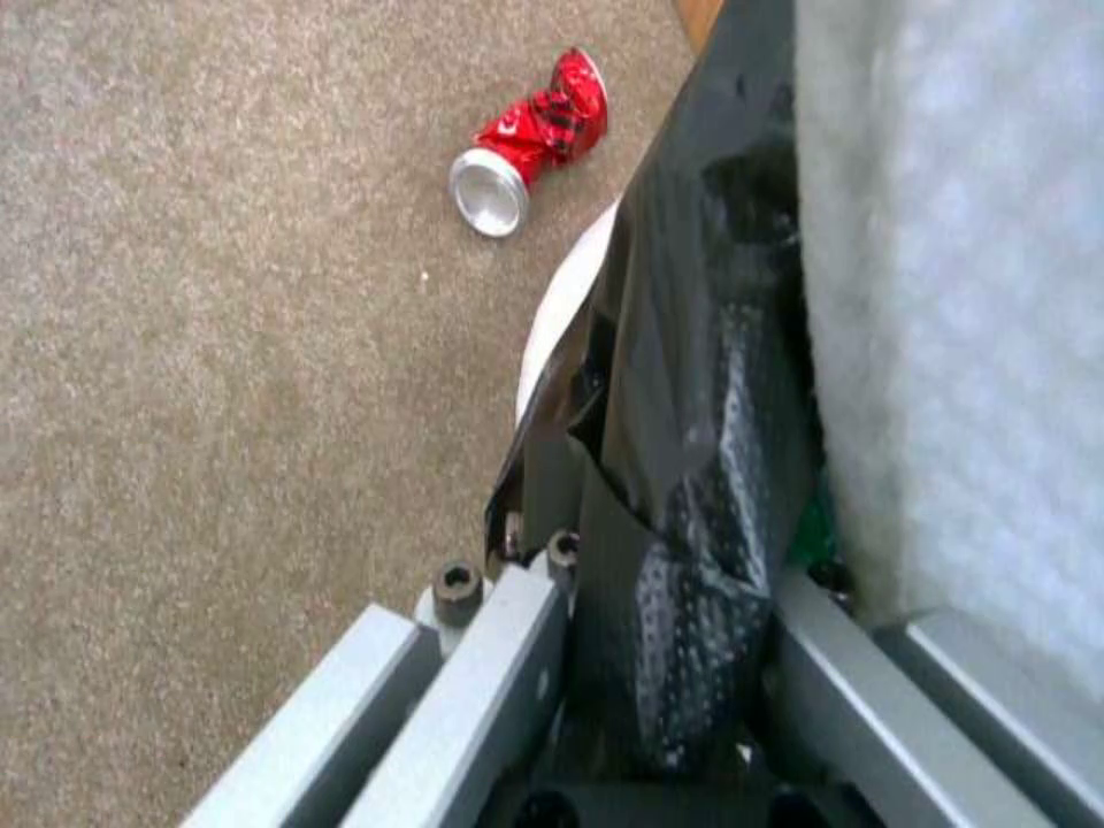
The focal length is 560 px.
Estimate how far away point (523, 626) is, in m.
0.077
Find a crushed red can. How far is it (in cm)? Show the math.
Pixel: (529, 145)
Edge pixels: (501, 114), (558, 168)
Apparent size = √((558 − 501)² + (168 − 114)²) = 79 px
True size ≈ 5.3 cm
Depth = focal length × true size ÷ apparent size = 560 × 5.3 ÷ 79 = 37.6 cm
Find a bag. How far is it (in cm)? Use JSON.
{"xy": [689, 460], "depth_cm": 7.2}
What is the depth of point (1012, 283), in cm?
6.2
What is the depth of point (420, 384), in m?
0.361
